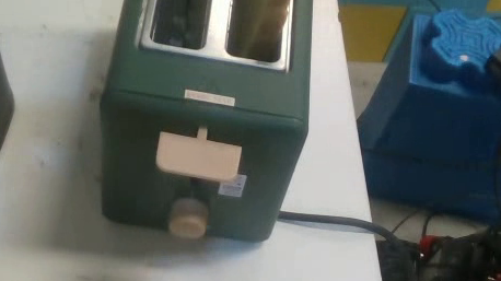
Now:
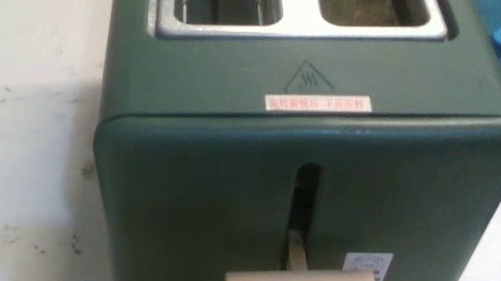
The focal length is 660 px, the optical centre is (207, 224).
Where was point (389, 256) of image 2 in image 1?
[245, 176]
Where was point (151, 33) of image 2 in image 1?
[136, 45]
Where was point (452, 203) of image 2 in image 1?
[272, 155]
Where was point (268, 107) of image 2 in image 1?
[185, 96]
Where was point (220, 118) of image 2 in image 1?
[161, 98]
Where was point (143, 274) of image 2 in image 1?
[117, 167]
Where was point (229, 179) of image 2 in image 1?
[163, 127]
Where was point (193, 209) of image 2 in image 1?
[145, 138]
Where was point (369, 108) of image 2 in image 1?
[233, 104]
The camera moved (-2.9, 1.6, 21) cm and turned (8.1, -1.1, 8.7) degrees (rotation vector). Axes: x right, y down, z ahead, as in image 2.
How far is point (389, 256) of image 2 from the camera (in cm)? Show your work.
Match in image 1: (245, 176)
Lens distortion: small
Without the rotation = (245, 176) rotated by (-8.1, 1.1, -8.7) degrees = (257, 263)
Disparity in x = 257 - 389 = -132 px
Pixels from centre = 257 - 207 = 50 px
Depth = (focal length × move right - pixels from centre × move ahead) / disparity = (660 × (-2.9) - 50 × 21) / (-132) = (-1914 - 1050) / (-132) = -2964 / (-132) = 22.5 cm
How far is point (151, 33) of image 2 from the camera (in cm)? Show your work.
Match in image 1: (136, 45)
Lens distortion: small
Without the rotation = (136, 45) rotated by (-8.1, 1.1, -8.7) degrees = (132, 153)
Disparity in y = 153 - 33 = 120 px
Pixels from centre = 153 - 224 = -71 px
Depth = (focal length × move down - pixels from centre × move ahead) / disparity = (660 × 1.6 - (-71) × 21) / 120 = (1056 - (-1491)) / 120 = 2547 / 120 = 21.2 cm
